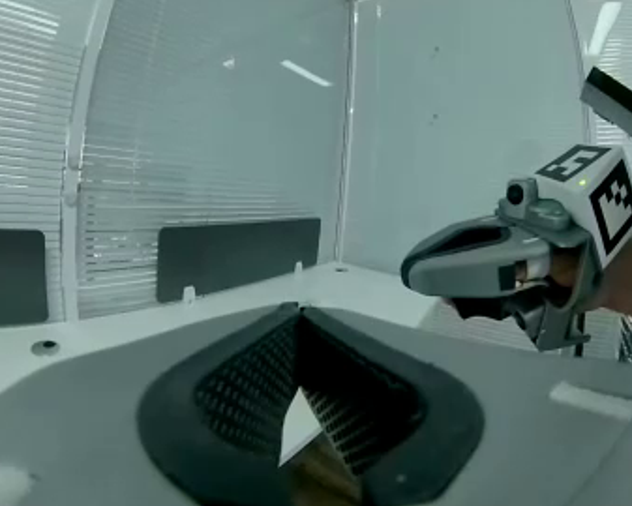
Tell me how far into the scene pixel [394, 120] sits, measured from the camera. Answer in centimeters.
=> Around 131.3 cm.
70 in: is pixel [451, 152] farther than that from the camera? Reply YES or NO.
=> NO.
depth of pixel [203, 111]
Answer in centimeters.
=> Around 80.7 cm.
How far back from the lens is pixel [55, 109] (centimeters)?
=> Around 47.4 cm.
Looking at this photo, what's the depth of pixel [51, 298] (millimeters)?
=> Around 593 mm.
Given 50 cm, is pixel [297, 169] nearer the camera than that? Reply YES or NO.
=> NO.
